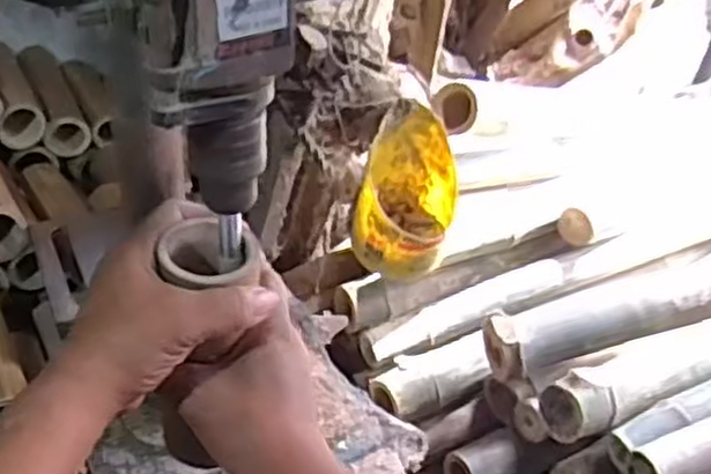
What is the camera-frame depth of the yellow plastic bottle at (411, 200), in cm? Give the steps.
Edge pixels: (432, 109), (386, 278)
True span across the line of sight ≈ 16.6 cm
Apparent span = √((432 − 386)² + (278 − 109)²) = 175 px
Focal length ≈ 820 px
Distance from the camera = focal length × true span ÷ apparent span = 820 × 16.6 ÷ 175 = 77.8 cm
